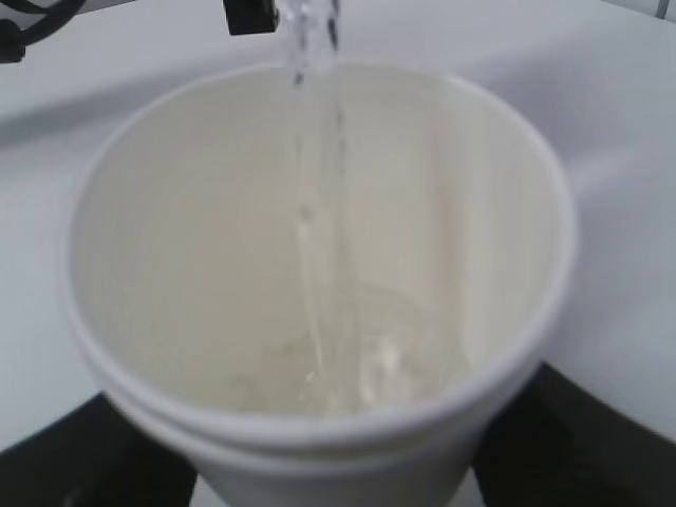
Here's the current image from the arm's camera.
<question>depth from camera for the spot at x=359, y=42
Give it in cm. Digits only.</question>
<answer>42.3</answer>
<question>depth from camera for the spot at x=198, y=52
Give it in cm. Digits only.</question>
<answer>43.9</answer>
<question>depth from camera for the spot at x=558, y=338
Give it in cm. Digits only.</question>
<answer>19.0</answer>
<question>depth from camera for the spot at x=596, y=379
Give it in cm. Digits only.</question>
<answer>17.6</answer>
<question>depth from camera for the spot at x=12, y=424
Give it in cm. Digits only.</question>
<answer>19.0</answer>
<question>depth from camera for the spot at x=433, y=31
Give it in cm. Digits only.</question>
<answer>42.1</answer>
